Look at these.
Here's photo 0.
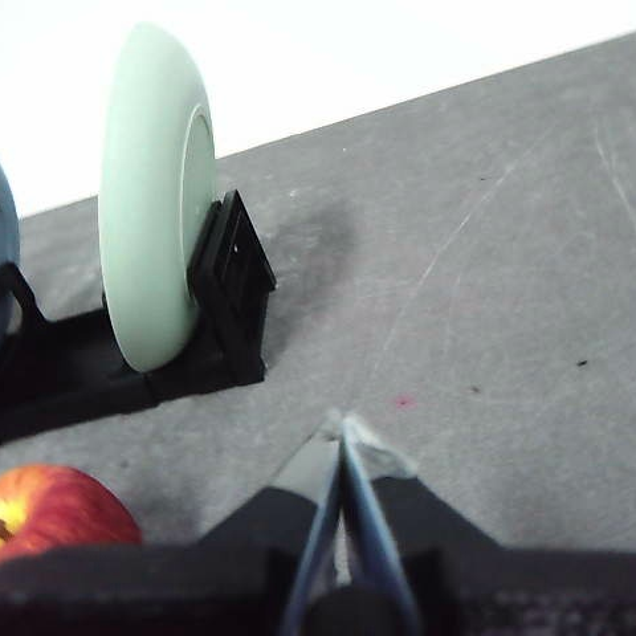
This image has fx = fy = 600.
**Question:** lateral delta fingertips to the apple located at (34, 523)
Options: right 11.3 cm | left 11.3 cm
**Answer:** left 11.3 cm

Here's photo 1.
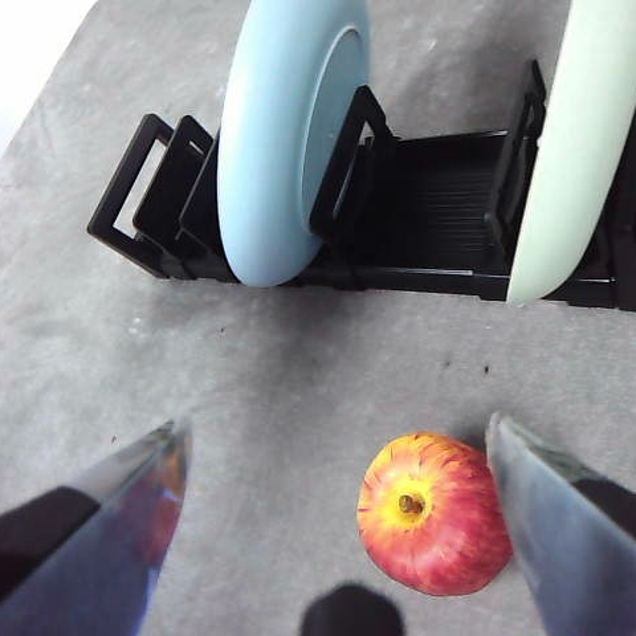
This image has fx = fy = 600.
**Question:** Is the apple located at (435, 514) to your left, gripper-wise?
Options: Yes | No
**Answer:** No

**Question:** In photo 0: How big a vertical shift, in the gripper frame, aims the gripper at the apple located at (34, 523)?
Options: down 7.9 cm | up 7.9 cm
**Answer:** down 7.9 cm

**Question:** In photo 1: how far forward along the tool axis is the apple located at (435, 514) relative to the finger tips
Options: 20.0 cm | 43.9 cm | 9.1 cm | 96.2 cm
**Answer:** 9.1 cm

